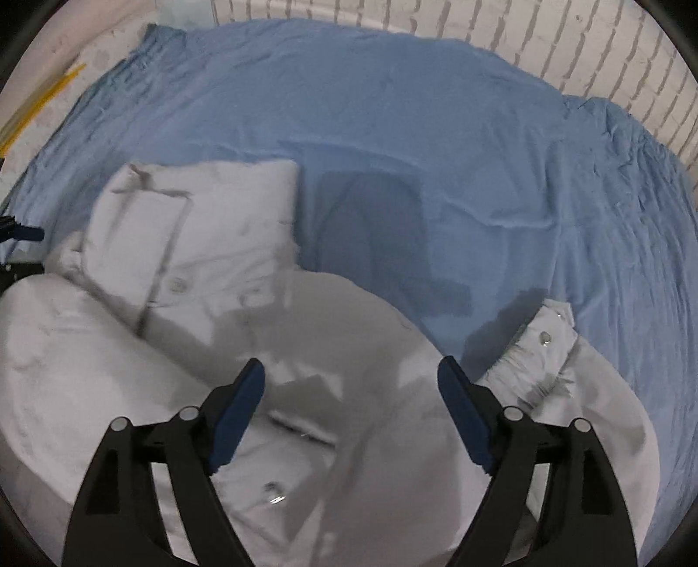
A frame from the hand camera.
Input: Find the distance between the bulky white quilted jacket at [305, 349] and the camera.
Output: 5.5 in
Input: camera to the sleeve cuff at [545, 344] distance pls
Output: 5.6 in
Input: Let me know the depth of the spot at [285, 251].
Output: 6.4 in
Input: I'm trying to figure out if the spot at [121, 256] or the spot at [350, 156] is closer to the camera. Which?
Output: the spot at [121, 256]
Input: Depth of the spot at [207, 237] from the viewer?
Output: 6.6 in
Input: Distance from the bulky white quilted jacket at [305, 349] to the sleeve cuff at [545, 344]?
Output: 6.0 in
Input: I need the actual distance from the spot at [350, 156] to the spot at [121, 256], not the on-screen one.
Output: 9.7 in
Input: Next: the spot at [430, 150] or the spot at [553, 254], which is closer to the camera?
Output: the spot at [553, 254]
